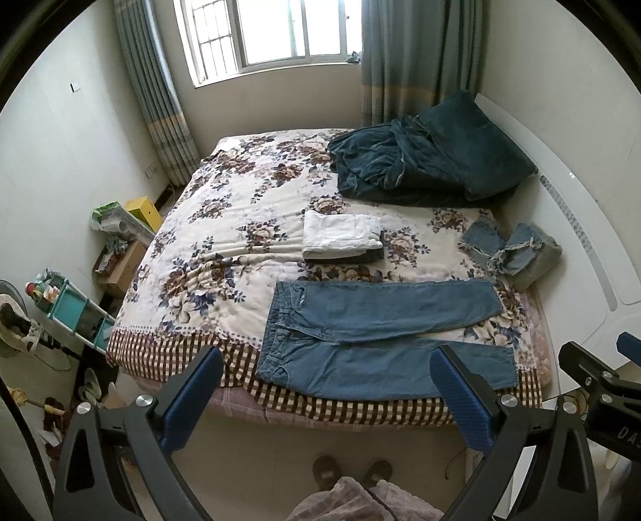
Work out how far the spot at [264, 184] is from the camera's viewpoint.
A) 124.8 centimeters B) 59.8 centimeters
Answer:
A)
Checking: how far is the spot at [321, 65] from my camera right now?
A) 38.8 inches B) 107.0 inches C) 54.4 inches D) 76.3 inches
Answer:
C)
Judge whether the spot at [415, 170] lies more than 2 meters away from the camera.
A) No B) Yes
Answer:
A)
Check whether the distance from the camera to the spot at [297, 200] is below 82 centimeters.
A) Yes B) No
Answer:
B)
